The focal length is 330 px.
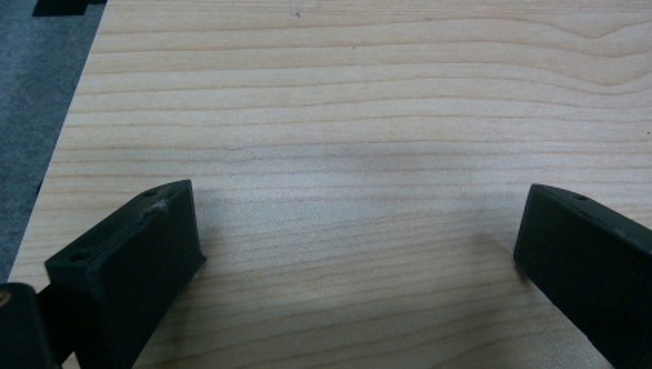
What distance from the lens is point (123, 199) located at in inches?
4.17

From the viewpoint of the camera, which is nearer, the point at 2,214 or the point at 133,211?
the point at 133,211

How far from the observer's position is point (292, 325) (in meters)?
0.09

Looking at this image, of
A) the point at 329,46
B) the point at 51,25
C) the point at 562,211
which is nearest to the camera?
the point at 562,211

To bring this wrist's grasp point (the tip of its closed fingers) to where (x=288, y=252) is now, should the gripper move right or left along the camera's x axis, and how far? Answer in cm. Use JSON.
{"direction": "left", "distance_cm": 2.1}

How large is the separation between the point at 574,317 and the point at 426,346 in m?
0.04

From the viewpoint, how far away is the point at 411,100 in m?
0.12

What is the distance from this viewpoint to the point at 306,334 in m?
0.09

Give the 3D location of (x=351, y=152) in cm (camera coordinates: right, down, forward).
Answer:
(0.8, -1.1, 11.2)

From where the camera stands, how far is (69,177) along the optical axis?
0.360ft

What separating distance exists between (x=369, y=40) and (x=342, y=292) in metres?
0.10

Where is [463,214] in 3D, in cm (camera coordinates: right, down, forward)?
(4.2, 0.9, 10.2)

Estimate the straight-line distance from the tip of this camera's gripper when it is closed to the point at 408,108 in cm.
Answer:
4.1

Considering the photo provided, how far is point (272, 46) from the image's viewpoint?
133 mm

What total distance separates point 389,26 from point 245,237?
0.10 metres

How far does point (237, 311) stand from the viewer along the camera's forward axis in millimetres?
92

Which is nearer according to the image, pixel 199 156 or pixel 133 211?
pixel 133 211

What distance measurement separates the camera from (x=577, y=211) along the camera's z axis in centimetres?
6.4

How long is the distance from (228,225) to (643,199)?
0.425 ft

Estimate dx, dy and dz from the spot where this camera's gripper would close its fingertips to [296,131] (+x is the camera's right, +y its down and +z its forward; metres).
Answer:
(-0.020, -0.026, 0.002)

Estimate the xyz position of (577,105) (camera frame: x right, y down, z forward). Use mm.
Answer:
(91, -29, 119)

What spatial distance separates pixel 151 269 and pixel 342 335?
5.1 centimetres

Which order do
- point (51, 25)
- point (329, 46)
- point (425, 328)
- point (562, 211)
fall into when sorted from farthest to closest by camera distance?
point (51, 25), point (329, 46), point (425, 328), point (562, 211)

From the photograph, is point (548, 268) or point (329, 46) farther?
point (329, 46)

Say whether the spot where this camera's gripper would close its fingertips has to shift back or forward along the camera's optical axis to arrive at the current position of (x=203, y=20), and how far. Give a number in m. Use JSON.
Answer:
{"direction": "forward", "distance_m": 0.026}

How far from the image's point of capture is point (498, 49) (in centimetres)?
13.1
